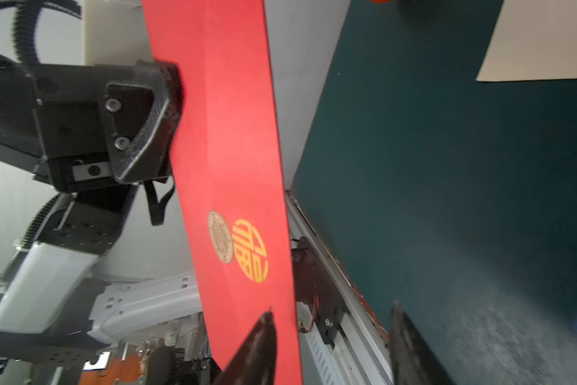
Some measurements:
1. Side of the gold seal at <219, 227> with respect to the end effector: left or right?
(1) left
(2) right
1
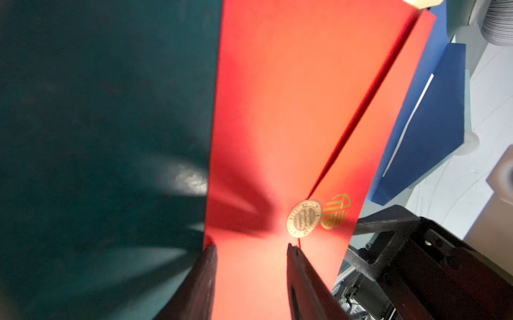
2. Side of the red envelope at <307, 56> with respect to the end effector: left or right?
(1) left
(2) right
2
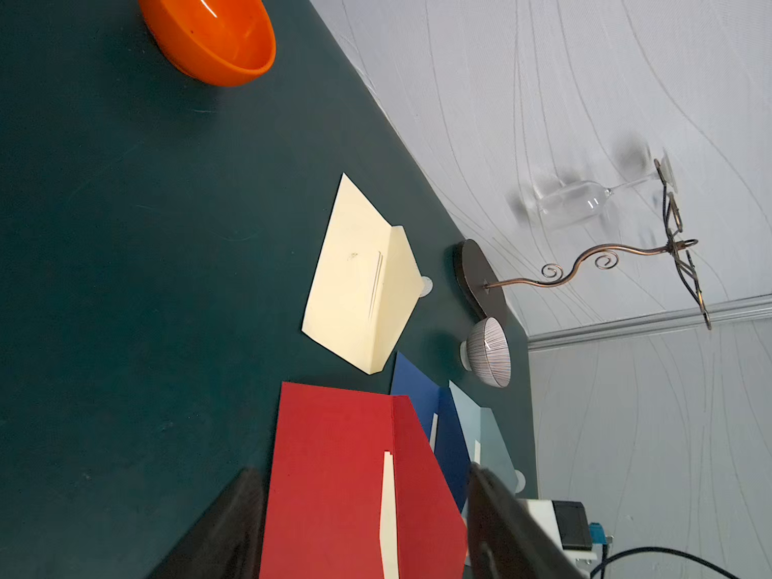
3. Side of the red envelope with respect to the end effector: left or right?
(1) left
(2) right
1
